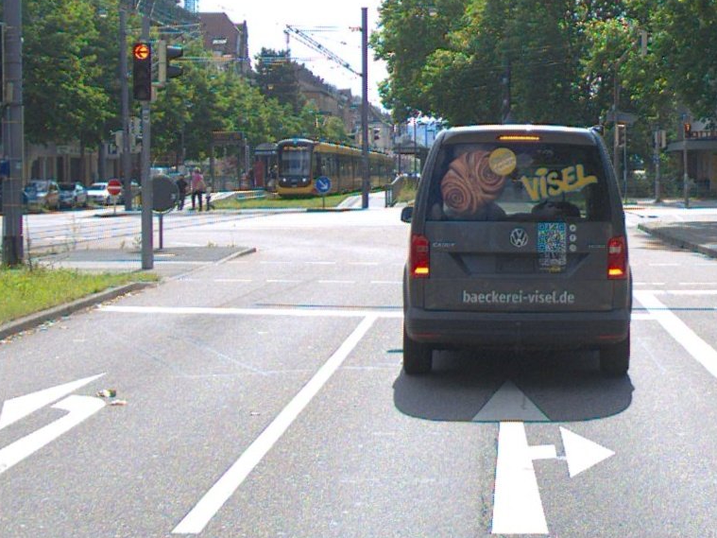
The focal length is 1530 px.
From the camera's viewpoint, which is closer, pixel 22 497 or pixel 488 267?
pixel 22 497

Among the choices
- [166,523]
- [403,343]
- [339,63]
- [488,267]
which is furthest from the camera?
[339,63]

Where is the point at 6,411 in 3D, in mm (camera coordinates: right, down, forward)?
(-2215, 850, 10087)

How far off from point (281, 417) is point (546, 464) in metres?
2.23

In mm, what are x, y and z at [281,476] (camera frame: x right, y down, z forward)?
(-375, 991, 7860)

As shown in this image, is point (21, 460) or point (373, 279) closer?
point (21, 460)

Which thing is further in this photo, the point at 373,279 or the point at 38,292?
the point at 373,279

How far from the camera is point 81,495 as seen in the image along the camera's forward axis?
7.50m

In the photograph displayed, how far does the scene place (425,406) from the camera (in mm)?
10067

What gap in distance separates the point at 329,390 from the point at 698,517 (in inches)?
171

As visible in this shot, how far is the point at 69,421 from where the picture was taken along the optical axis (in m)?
9.66

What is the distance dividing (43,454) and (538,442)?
2715 millimetres

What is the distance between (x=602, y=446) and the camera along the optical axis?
8.52 metres

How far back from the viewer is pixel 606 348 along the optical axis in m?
11.6

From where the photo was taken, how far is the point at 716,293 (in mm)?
18722

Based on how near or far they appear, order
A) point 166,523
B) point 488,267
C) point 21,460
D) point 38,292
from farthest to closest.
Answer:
point 38,292 > point 488,267 > point 21,460 > point 166,523

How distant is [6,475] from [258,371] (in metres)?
3.96

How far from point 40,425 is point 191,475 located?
1.97 metres

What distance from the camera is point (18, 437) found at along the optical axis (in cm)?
902

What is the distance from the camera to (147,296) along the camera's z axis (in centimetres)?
1823

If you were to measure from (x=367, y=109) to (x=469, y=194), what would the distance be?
173 feet

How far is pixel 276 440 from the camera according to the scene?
8.92 metres

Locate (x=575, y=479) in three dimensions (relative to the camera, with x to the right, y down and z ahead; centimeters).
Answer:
(111, 102, 775)
